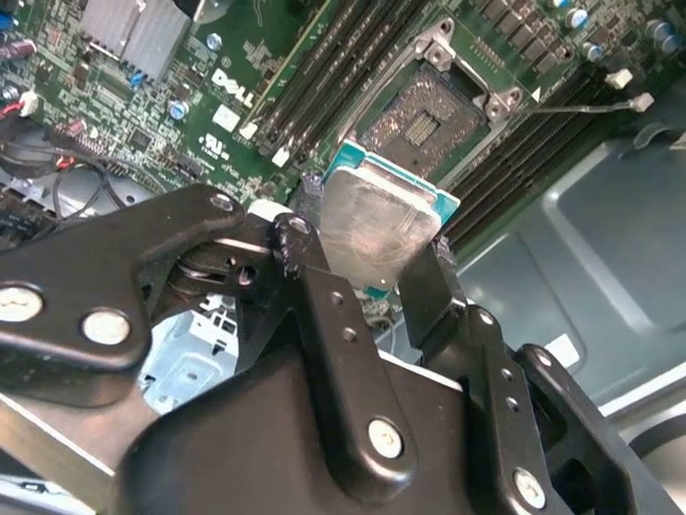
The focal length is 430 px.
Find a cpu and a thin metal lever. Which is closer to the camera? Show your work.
Cpu: pixel (377, 220), depth ≈ 14.3 cm
Thin metal lever: pixel (597, 108), depth ≈ 24.0 cm
Depths: 14.3 < 24.0
Answer: cpu
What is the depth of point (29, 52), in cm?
23.3
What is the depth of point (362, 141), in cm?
25.5
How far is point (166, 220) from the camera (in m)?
0.09
